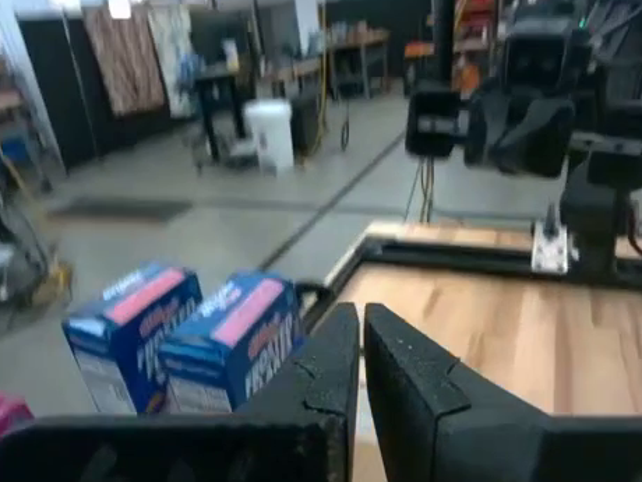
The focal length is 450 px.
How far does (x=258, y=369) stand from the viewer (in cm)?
22.9

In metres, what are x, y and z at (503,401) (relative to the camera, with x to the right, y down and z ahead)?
(0.025, 0.022, 0.061)

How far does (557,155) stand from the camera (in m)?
0.34

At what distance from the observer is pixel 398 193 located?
3508mm

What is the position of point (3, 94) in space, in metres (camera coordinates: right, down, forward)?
(-3.148, -1.453, 4.434)

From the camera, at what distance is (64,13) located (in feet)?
14.86

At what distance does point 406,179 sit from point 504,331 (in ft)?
10.73

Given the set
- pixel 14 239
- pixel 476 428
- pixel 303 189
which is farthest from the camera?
pixel 303 189

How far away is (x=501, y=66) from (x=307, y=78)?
5.21 meters

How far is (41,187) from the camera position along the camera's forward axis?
4693mm

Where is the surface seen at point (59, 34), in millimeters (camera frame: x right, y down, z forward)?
(-2644, -2087, 4525)

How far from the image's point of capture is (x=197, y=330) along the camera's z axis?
21.9 centimetres

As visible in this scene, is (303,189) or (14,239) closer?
(14,239)

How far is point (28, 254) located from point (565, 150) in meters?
3.42

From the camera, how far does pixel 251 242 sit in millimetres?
3003

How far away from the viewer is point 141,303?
257 mm

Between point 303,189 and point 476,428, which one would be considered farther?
point 303,189

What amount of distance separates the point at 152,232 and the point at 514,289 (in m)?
3.08

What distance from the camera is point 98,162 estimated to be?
524.2 centimetres

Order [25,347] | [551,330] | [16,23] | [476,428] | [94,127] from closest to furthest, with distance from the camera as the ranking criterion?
[476,428] < [551,330] < [25,347] < [16,23] < [94,127]

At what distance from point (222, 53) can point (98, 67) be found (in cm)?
161.3

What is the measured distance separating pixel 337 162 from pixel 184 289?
4.21 m

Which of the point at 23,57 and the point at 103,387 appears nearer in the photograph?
the point at 103,387
